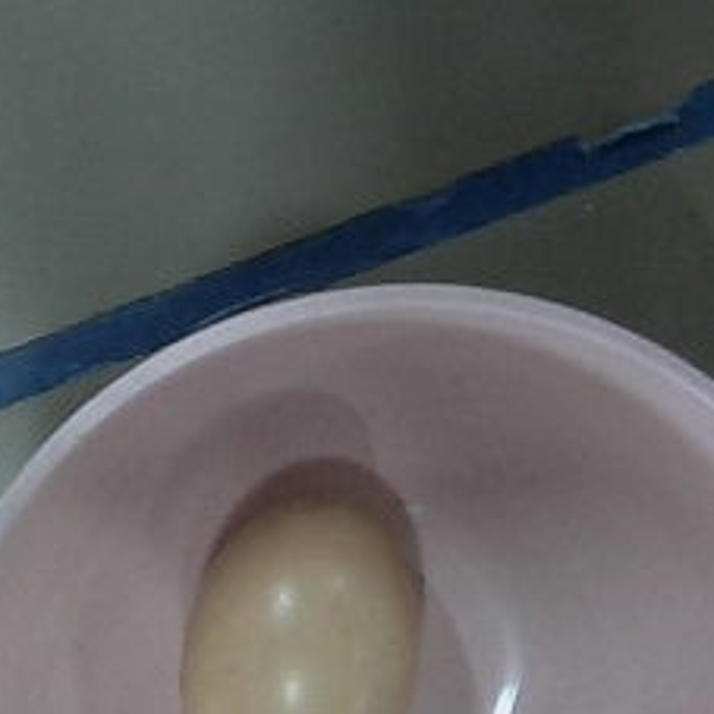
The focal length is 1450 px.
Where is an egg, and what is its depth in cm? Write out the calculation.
Pixel: (303, 624)
Edge pixels: (183, 649), (412, 669)
Size in the image = sqrt((412 - 183)^2 + (669 - 649)^2) = 230 px
Actual size: about 4.2 cm
Depth = focal length * actual size / size in the image = 1450 * 4.2 / 230 = 26.5 cm
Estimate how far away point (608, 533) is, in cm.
27.4
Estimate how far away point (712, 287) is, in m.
0.280
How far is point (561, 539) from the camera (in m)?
0.279
